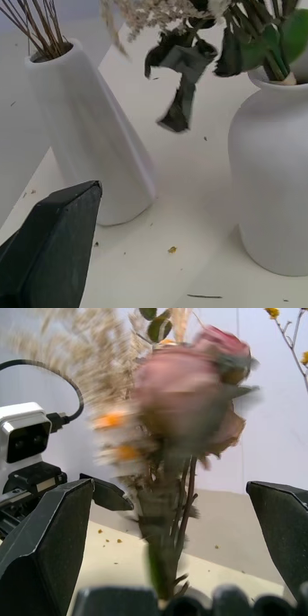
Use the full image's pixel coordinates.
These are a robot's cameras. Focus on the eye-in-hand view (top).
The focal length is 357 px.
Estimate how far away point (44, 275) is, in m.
0.065
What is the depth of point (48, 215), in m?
0.074
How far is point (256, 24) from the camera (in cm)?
15.0
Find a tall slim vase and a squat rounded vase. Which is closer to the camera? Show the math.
Tall slim vase: at (89, 134), depth ≈ 24.5 cm
Squat rounded vase: at (296, 175), depth ≈ 18.1 cm
Depths: 18.1 < 24.5
Closer to the camera: squat rounded vase
